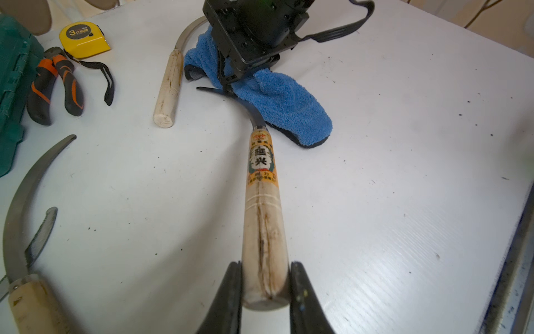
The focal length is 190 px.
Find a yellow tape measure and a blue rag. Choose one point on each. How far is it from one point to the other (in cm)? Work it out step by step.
Yellow tape measure: pixel (84, 43), depth: about 29.2 cm
Blue rag: pixel (290, 109), depth: about 22.9 cm
Offset across the image: about 33.5 cm
Depth offset = 29.2 - 22.9 = 6.3 cm
Total distance = sqrt(offset across the image^2 + depth offset^2) = sqrt(33.5^2 + 6.3^2) = 34.1 cm
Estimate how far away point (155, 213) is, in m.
0.202
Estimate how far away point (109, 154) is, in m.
0.232
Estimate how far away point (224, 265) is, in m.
0.181
